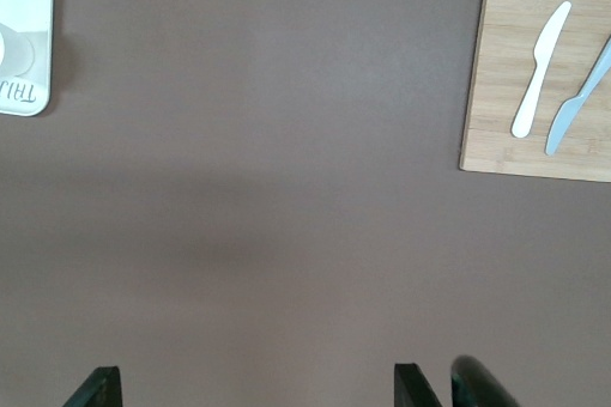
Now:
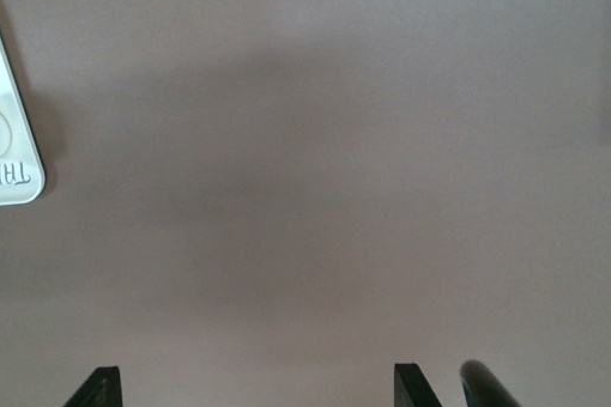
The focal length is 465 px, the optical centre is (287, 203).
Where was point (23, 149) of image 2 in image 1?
[38, 75]
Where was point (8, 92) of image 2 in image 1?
[44, 30]
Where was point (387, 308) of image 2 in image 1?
[285, 263]
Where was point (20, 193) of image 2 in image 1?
[22, 108]
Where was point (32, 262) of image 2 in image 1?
[9, 169]
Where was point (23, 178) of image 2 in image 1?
[29, 98]
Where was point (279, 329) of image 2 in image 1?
[198, 267]
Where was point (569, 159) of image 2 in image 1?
[425, 173]
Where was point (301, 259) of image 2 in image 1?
[229, 209]
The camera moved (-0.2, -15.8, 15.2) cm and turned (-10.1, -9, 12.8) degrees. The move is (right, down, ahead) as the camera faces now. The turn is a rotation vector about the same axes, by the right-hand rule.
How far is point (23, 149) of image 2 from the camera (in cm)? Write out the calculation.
Same point in image 1: (38, 75)
Lens distortion: small
With the camera's turn undone = (38, 75) rotated by (10.1, 9, -12.8) degrees = (85, 46)
Disparity in y = 46 - 149 = -103 px
Pixels from centre = 46 - 203 = -157 px
Depth = (focal length * move down - pixels from centre * move ahead) / disparity = (465 * (-15.8) - (-157) * 15.2) / (-103) = (-7347 - (-2386.4)) / (-103) = -4960.6 / (-103) = 48.2 cm
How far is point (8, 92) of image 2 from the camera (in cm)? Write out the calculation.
Same point in image 1: (44, 30)
Lens distortion: small
With the camera's turn undone = (44, 30) rotated by (10.1, 9, -12.8) degrees = (76, -1)
Disparity in y = -1 - 92 = -93 px
Pixels from centre = -1 - 203 = -204 px
Depth = (focal length * move down - pixels from centre * move ahead) / disparity = (465 * (-15.8) - (-204) * 15.2) / (-93) = (-7347 - (-3100.8)) / (-93) = -4246.2 / (-93) = 45.7 cm
